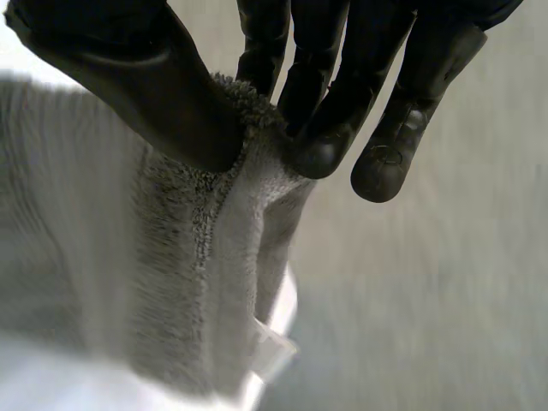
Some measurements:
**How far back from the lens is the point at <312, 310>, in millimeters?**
727 mm

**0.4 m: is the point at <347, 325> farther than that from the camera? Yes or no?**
yes

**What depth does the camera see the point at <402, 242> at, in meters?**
0.633 m

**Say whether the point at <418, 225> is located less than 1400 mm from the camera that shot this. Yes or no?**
yes

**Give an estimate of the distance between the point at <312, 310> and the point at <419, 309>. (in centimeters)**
21.6 cm

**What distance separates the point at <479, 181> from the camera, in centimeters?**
56.8 cm

